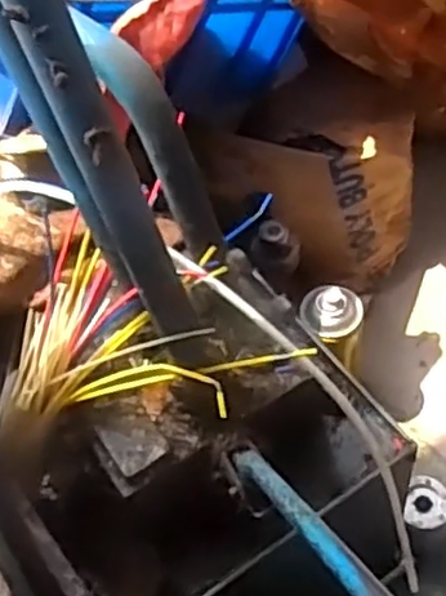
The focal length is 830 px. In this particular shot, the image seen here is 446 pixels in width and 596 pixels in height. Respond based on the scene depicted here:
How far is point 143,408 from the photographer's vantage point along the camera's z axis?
1.851 ft

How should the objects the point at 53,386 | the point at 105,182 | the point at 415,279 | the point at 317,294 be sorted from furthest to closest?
1. the point at 415,279
2. the point at 317,294
3. the point at 53,386
4. the point at 105,182

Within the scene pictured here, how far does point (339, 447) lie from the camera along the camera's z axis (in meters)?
0.65

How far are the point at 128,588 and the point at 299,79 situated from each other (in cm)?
63.4

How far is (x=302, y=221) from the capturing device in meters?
0.94

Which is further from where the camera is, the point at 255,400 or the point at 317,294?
the point at 317,294

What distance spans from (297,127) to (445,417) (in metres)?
0.37

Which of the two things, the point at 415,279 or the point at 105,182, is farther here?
the point at 415,279

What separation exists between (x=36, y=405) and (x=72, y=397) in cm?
2.4

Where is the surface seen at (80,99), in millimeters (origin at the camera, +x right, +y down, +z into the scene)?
(-65, -90, 378)

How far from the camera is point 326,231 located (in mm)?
942

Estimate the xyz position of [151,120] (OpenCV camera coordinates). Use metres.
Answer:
(-0.042, -0.106, 0.493)

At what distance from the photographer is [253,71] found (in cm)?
89.5

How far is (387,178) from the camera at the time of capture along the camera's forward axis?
952 millimetres

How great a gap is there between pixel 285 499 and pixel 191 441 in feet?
0.48

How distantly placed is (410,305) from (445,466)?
0.712 ft

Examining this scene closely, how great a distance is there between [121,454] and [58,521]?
0.392ft

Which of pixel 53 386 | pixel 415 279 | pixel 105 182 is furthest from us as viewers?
pixel 415 279

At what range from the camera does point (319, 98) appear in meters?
0.97

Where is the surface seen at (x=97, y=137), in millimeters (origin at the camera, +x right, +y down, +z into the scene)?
(-59, -75, 390)

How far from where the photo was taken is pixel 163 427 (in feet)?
1.83

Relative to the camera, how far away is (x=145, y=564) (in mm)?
579
